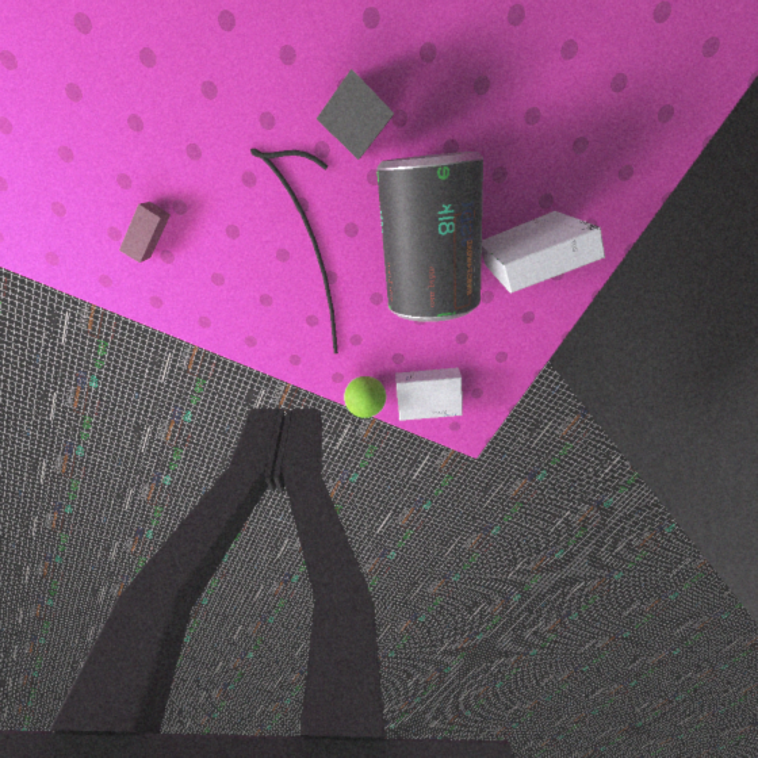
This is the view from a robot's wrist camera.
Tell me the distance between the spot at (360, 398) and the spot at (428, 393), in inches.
2.6
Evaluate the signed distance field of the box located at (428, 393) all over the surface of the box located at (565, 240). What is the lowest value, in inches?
3.9
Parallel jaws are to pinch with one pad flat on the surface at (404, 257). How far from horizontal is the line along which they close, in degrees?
51
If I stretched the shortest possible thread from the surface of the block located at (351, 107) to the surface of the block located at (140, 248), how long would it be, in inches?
5.7
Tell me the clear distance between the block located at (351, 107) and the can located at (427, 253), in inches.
0.5
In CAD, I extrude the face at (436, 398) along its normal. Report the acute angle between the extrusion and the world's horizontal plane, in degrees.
90
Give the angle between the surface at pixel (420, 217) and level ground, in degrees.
17
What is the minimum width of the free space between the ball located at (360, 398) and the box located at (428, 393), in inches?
0.4
